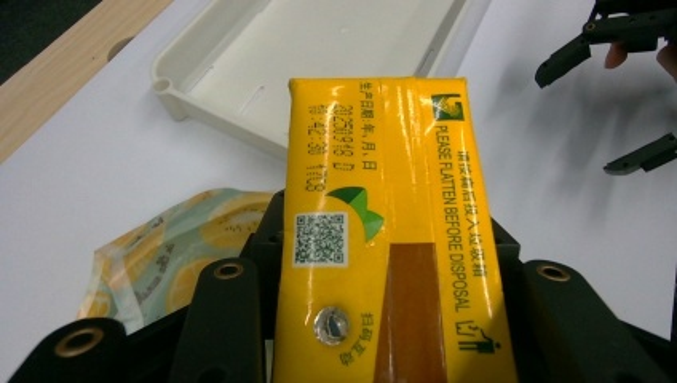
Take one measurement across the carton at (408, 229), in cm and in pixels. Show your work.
True size ≈ 4.6 cm
Opposite edges: (285, 229), (492, 229)
Apparent size = 492 - 285 = 207 px
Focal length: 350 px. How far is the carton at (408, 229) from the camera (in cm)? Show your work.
Depth = focal length * true size / apparent size = 350 * 4.6 / 207 = 7.8 cm
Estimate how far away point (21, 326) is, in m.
0.228
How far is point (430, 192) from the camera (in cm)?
7.9
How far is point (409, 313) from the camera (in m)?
0.069
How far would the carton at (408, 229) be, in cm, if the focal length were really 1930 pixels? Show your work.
Depth = focal length * true size / apparent size = 1930 * 4.6 / 207 = 42.9 cm
